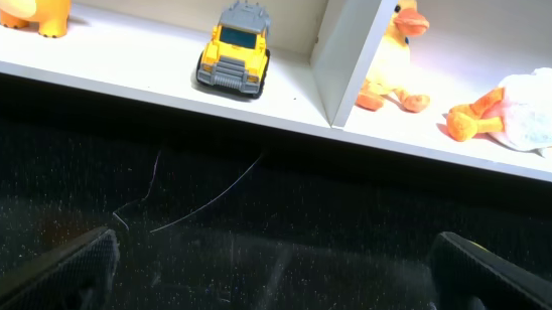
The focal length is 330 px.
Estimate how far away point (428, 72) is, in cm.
42.1
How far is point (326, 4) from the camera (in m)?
0.42
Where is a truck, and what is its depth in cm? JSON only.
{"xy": [235, 56], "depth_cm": 27.9}
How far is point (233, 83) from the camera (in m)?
0.29
